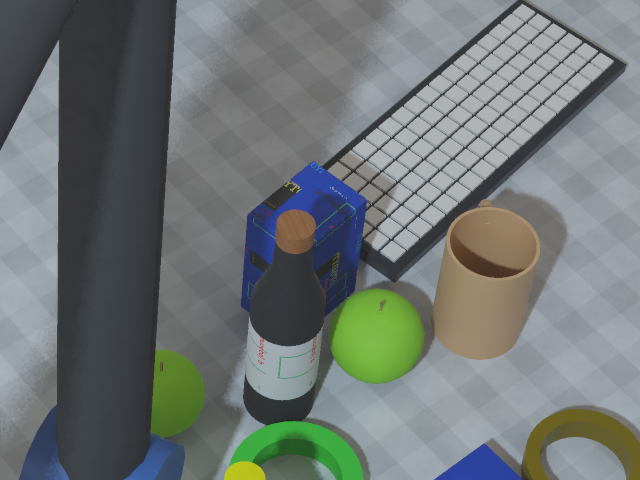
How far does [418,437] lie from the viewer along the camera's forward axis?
1.766 meters

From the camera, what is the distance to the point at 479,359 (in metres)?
1.821

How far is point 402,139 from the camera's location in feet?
6.408

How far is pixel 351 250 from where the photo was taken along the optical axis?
179.7 cm

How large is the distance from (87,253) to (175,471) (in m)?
0.284

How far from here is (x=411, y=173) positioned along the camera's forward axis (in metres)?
1.928

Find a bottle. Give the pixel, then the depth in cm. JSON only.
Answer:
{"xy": [285, 327], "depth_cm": 165.5}

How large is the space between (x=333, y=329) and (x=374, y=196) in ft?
0.606

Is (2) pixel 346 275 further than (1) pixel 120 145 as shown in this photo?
Yes

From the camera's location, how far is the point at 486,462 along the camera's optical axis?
67.64 inches

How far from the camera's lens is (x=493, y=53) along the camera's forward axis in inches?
80.07

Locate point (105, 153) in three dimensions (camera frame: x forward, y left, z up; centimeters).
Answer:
(123.8, 12.6, 5.1)

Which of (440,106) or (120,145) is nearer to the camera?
(120,145)

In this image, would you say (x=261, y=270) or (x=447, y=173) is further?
(x=447, y=173)

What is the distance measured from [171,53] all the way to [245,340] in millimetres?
632

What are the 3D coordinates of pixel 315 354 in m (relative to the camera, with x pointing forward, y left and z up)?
(1.705, 0.004, -0.093)

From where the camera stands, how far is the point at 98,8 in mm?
1155

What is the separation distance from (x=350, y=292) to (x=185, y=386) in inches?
8.29
